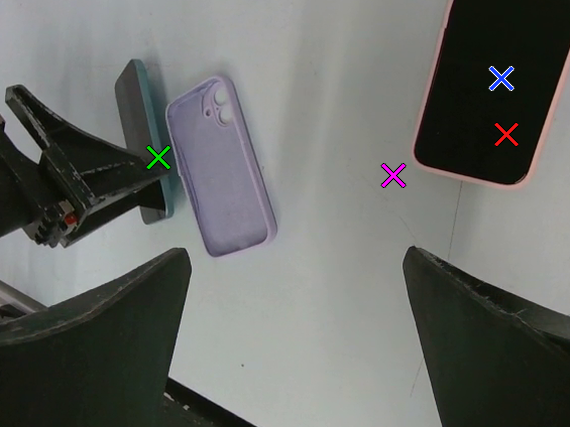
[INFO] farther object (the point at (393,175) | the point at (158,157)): the point at (158,157)
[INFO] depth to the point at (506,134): 23cm
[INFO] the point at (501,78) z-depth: 23cm
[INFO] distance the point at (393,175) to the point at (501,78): 9cm
